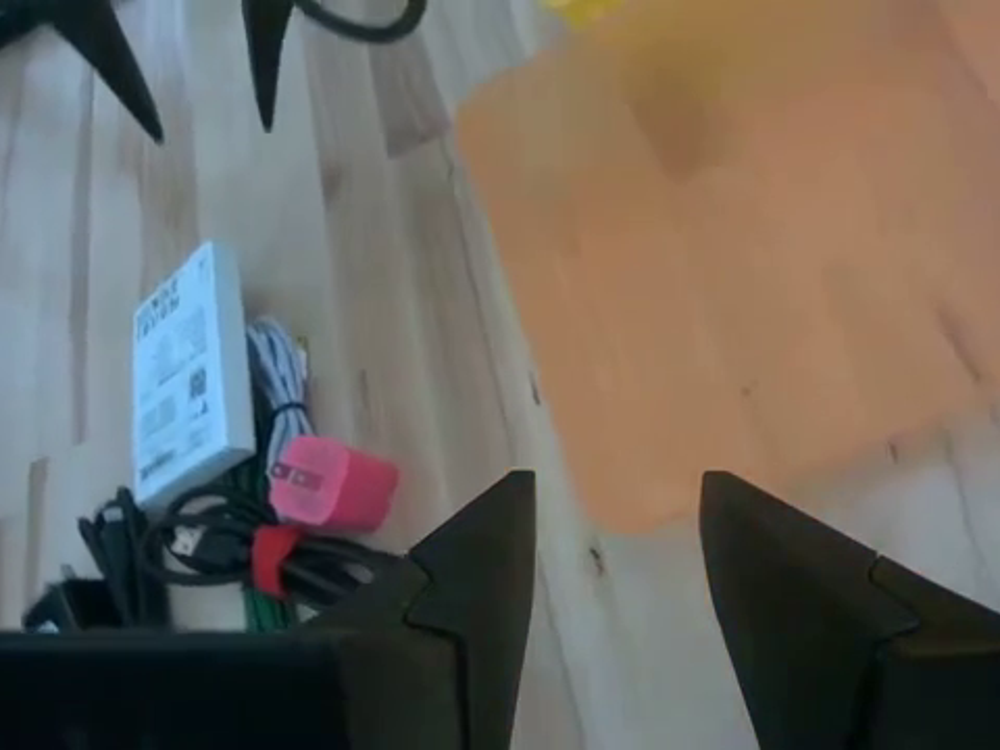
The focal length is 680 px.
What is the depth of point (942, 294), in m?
0.254
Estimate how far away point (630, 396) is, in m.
0.285
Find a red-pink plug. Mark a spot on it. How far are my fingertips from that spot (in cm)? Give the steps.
Where the fingertips would meet: pixel (624, 496), depth ≈ 10.9 cm
Red-pink plug: pixel (334, 482), depth ≈ 27.6 cm
Forward = object depth - fingertip depth = 27.6 - 10.9 = 16.7 cm
Right of the fingertips ≈ -10.1 cm
Down from the fingertips ≈ 2.3 cm
Distance = √(forward² + right² + down²) = √(16.7² + (-10.1)² + 2.3²) = 19.7 cm
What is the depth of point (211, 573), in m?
0.295
